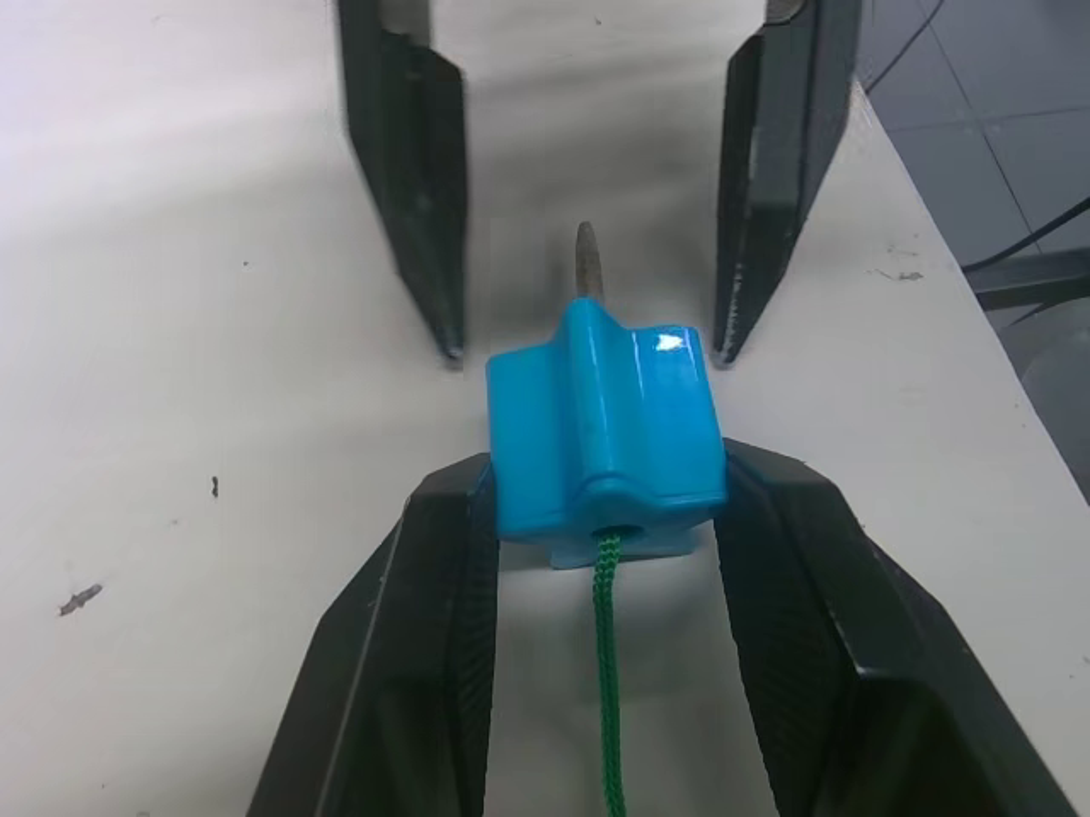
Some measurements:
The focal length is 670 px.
The real-world width of the blue block is close to 1.2 inches.
